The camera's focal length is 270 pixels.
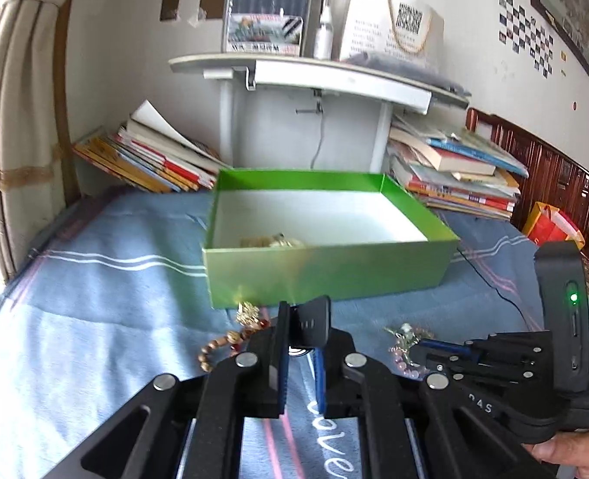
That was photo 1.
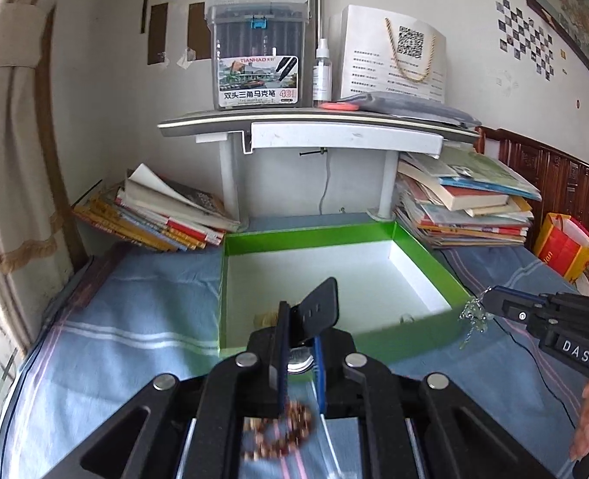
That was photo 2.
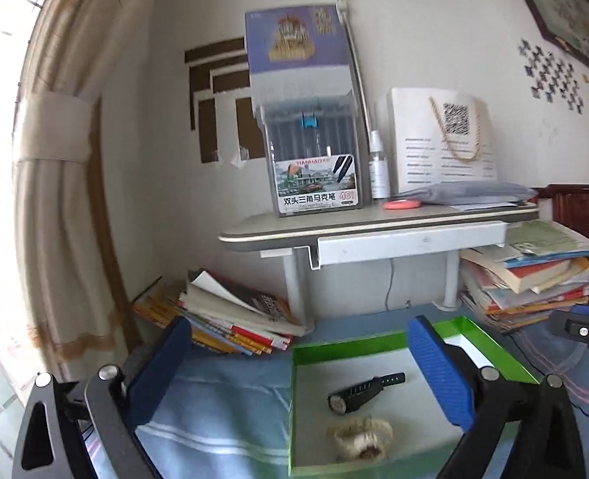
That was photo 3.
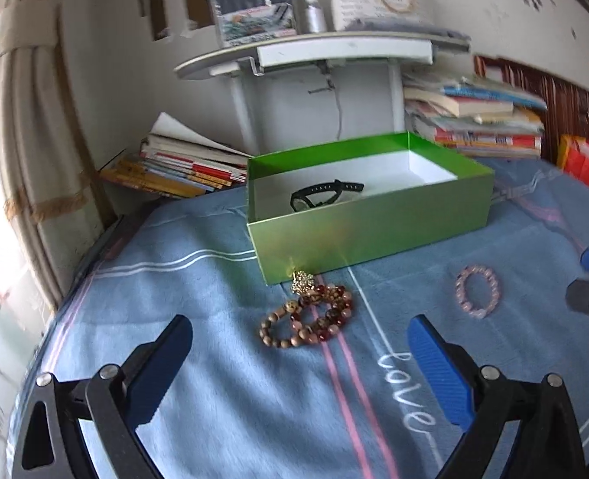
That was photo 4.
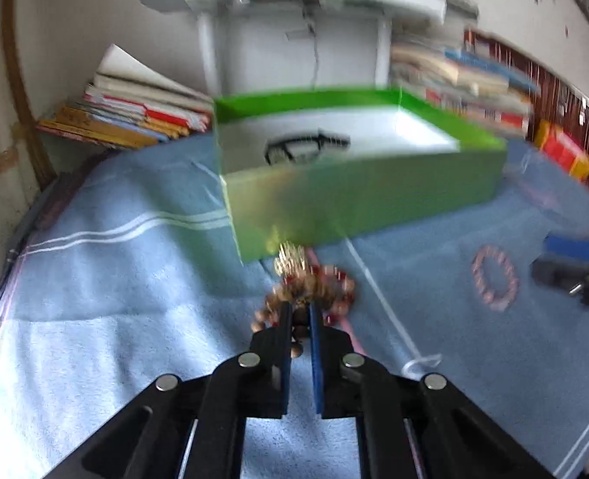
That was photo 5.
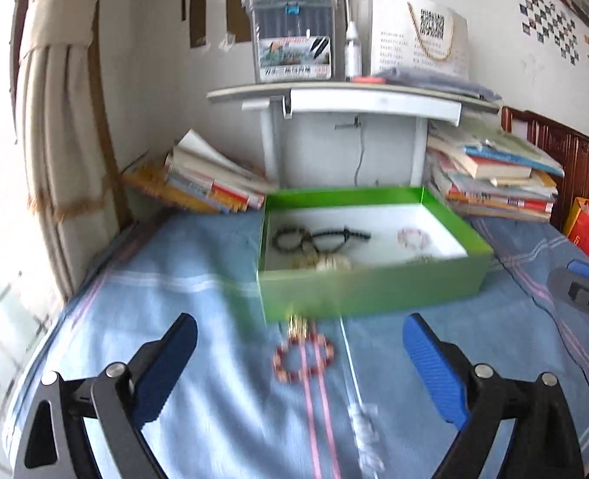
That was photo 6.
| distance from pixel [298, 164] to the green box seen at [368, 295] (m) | 0.442 |
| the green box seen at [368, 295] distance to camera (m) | 0.269 |
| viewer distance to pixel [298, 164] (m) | 0.632 |
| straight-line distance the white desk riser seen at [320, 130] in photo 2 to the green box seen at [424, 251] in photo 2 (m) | 0.216 |
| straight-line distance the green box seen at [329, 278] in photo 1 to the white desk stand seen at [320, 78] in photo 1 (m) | 0.234 |
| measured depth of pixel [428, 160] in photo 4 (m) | 0.367 |
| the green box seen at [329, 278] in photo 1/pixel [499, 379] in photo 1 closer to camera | pixel [499, 379] in photo 1 |
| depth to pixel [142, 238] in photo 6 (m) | 0.459 |
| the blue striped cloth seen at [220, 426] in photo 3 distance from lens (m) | 0.281 |
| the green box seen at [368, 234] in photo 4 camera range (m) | 0.245 |
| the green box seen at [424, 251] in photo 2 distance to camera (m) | 0.342 |
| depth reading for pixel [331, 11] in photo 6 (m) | 0.330 |
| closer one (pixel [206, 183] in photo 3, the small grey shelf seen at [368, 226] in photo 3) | small grey shelf seen at [368, 226] in photo 3 |
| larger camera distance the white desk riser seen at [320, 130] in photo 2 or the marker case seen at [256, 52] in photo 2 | marker case |
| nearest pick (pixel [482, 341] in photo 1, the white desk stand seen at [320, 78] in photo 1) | pixel [482, 341] in photo 1 |
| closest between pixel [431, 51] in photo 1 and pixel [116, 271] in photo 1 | pixel [116, 271] in photo 1 |
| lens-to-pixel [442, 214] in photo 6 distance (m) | 0.372 |
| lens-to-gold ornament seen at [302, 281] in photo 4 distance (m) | 0.243 |
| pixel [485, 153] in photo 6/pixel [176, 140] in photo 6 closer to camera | pixel [485, 153] in photo 6 |
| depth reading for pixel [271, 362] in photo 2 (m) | 0.075 |
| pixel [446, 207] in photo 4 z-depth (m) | 0.242 |
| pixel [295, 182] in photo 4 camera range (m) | 0.406 |
